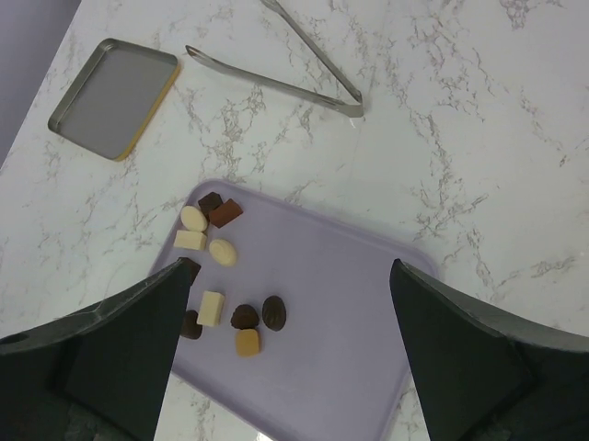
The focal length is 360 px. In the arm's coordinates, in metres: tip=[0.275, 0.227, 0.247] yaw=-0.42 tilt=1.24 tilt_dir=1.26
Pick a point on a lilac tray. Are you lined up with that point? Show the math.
Lilac tray: at (326, 380)
Going straight down, the gripper lands at: (360, 319)
Offset right in the picture ≈ -0.038 m
Offset up in the picture ≈ -0.057 m
Picture right, in the arm's axes = (cos(yaw), sin(yaw)) = (cos(-0.42), sin(-0.42)) = (0.913, -0.408)
Picture up, in the arm's axes = (-sin(yaw), cos(yaw)) = (0.408, 0.913)
Move = offset right × picture right + offset up × picture up = -0.038 × (0.913, -0.408) + (-0.057) × (0.408, 0.913) = (-0.058, -0.037) m
New position = tip + move = (0.275, 0.227) + (-0.058, -0.037) = (0.217, 0.190) m
Distance to move = √((-0.058)² + (-0.037)²) = 0.069 m
Lined up (within 0.02 m)? 0.069 ≥ 0.02, so no
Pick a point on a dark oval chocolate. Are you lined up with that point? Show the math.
Dark oval chocolate: at (190, 331)
Going straight down, the gripper lands at: (360, 319)
Offset right in the picture ≈ -0.184 m
Offset up in the picture ≈ -0.008 m
Picture right, in the arm's axes = (cos(yaw), sin(yaw)) = (cos(-0.42), sin(-0.42)) = (0.913, -0.408)
Picture up, in the arm's axes = (-sin(yaw), cos(yaw)) = (0.408, 0.913)
Move = offset right × picture right + offset up × picture up = -0.184 × (0.913, -0.408) + (-0.008) × (0.408, 0.913) = (-0.171, 0.068) m
New position = tip + move = (0.275, 0.227) + (-0.171, 0.068) = (0.104, 0.295) m
Distance to move = √((-0.171)² + 0.068²) = 0.184 m
Lined up (within 0.02 m)? 0.184 ≥ 0.02, so no
